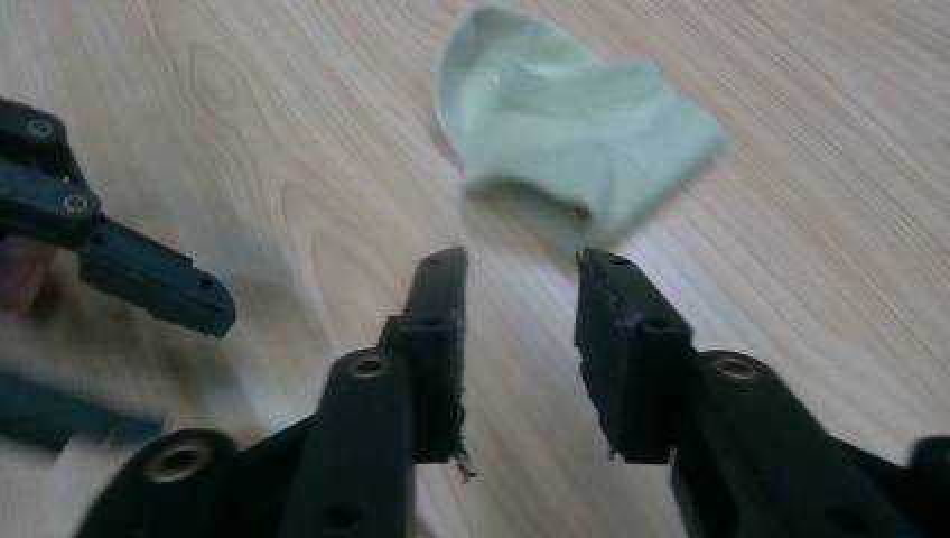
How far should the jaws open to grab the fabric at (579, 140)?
Something like 10.2 centimetres.
